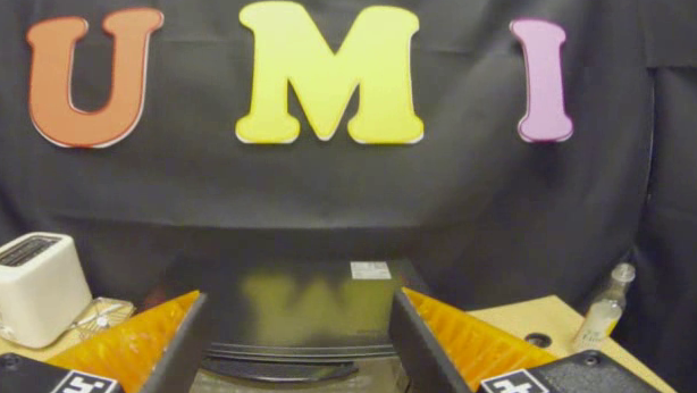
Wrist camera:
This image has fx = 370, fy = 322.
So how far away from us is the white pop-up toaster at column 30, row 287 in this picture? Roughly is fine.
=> 0.37 meters.
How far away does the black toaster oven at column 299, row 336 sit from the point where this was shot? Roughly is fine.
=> 0.32 meters.
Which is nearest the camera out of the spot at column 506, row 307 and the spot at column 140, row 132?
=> The spot at column 140, row 132.
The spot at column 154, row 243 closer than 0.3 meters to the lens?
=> No.
